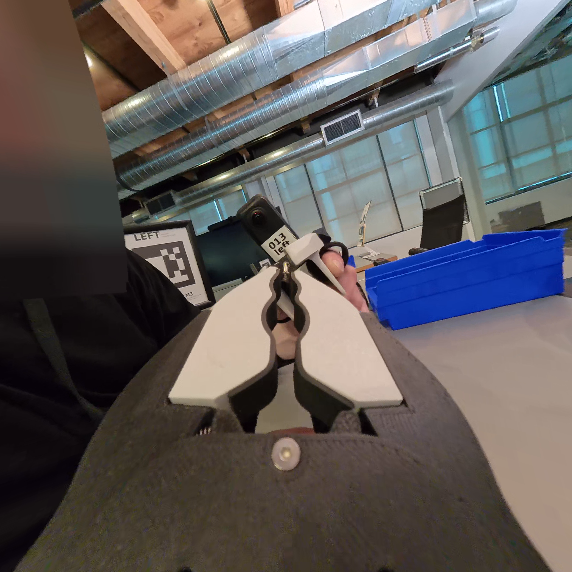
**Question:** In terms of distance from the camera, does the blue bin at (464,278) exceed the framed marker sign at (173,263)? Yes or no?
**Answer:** No.

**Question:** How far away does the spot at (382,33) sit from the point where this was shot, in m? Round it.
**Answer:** 2.9 m or so.

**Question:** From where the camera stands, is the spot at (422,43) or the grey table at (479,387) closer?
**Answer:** Pretty sure it's the grey table at (479,387).

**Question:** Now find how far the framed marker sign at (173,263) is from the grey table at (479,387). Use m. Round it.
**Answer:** Close to 0.8 m.

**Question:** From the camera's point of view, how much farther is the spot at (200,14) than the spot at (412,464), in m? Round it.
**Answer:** About 2.3 m further away.

